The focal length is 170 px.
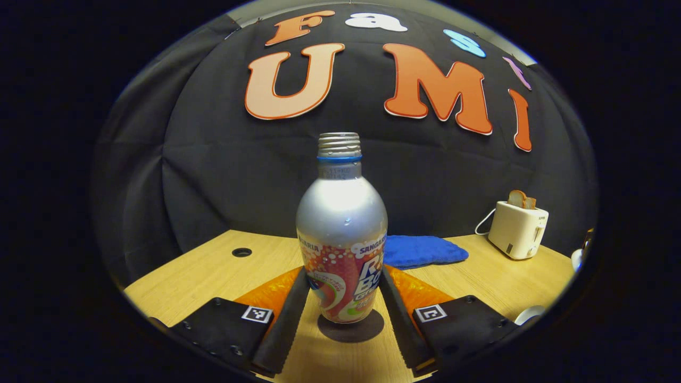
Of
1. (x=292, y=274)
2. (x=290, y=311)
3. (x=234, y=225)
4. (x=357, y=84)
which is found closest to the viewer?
(x=290, y=311)

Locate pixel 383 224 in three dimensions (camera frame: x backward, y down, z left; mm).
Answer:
(-89, 18, -24)

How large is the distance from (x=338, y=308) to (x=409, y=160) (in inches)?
15.04

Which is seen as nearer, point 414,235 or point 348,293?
point 348,293

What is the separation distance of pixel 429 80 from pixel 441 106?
9.5cm

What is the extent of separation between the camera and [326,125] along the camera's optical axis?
1.233ft

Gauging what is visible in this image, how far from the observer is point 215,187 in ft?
1.49

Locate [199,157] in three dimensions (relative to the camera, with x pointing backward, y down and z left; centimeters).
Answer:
(-42.2, -14.9, 48.1)

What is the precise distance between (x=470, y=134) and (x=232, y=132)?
0.69 meters

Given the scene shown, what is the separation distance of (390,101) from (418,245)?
1.317 ft

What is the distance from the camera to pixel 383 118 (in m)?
0.36

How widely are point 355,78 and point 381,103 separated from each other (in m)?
0.10

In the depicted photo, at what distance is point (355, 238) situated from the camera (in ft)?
0.26

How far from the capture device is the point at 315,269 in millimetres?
93

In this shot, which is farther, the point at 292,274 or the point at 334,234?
the point at 292,274

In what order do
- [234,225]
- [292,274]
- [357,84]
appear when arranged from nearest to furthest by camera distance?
[292,274] → [357,84] → [234,225]

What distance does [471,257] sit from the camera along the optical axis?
30.5 cm

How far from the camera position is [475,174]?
384 mm

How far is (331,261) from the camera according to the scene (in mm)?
85

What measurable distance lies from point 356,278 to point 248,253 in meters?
0.38

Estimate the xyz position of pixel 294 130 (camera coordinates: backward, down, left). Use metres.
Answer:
(-0.386, -0.185, 0.113)

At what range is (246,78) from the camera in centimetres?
35.1
